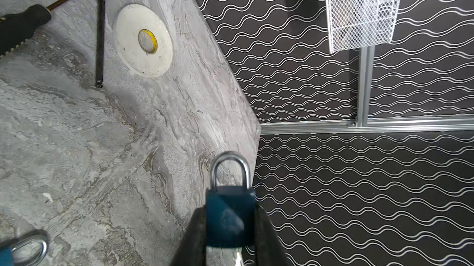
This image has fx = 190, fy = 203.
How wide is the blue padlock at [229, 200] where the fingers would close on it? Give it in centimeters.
2.3cm
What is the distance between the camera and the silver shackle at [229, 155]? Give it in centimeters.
9.3cm
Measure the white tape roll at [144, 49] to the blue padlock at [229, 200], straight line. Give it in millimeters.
330mm
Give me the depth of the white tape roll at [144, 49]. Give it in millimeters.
344mm
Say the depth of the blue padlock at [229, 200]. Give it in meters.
0.089m
